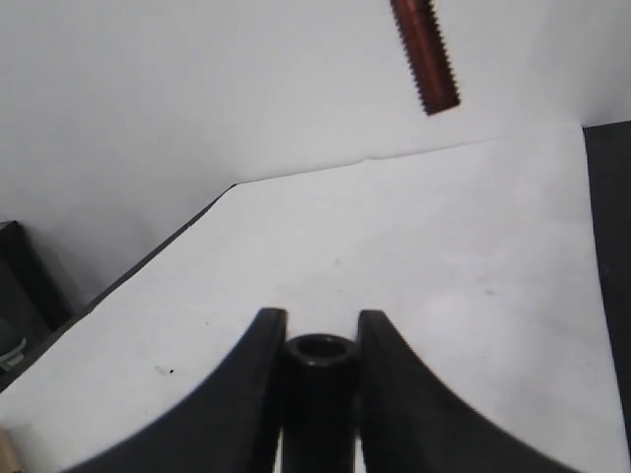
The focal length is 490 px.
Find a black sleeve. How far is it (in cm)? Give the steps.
Position in the image: (320, 368)
Endpoints: (284, 402), (355, 404)
Size in the image = √((355 − 284)² + (404 − 402)²) = 71 px
Physical size ≈ 1.5 cm
Depth = focal length × physical size ÷ size in the image = 490 × 1.5 ÷ 71 = 10.4 cm
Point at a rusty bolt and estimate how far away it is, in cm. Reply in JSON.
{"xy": [426, 54], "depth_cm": 11.4}
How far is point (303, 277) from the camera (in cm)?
54.2
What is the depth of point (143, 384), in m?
0.462
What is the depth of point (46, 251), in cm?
141.6
